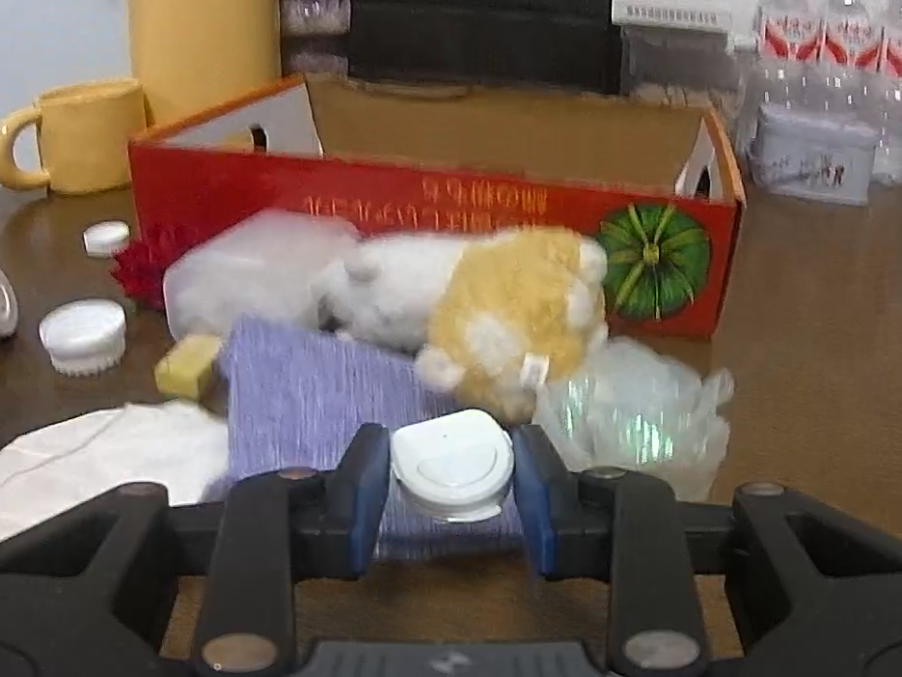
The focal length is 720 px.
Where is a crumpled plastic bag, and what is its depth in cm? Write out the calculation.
Position in the image: (641, 404)
Endpoints: (543, 389), (729, 440)
Size in pixels = √((729 − 543)² + (440 − 389)²) = 193 px
Real size ≈ 5.5 cm
Depth = focal length × real size / size in pixels = 720 × 5.5 / 193 = 20.5 cm
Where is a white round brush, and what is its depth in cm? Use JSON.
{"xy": [83, 336], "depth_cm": 28.4}
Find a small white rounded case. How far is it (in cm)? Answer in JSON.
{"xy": [454, 466], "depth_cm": 13.7}
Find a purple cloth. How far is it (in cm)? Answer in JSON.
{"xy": [303, 404], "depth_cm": 23.7}
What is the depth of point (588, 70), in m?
0.608
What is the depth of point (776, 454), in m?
0.249
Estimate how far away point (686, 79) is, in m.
0.580
